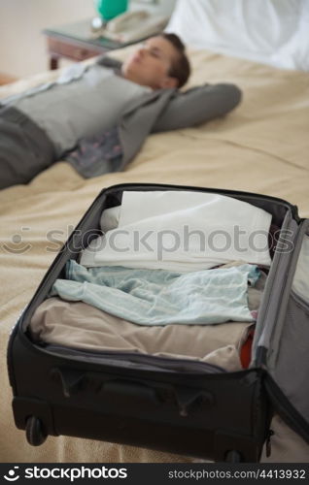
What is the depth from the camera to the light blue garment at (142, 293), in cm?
95.9
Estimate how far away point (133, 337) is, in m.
0.873
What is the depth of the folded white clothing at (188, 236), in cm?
109.9
